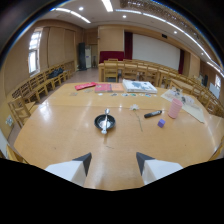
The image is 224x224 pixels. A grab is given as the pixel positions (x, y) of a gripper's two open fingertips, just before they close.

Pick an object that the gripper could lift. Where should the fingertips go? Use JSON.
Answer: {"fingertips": [[151, 111], [156, 118]]}

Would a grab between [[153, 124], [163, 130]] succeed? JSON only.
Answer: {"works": false, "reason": "misses"}

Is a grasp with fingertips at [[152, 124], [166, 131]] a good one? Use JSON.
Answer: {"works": false, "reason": "misses"}

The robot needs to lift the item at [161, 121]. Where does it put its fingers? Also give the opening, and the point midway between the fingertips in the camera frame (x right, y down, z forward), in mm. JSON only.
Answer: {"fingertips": [[156, 121], [165, 126]], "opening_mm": 56, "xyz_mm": [246, 60, 391]}

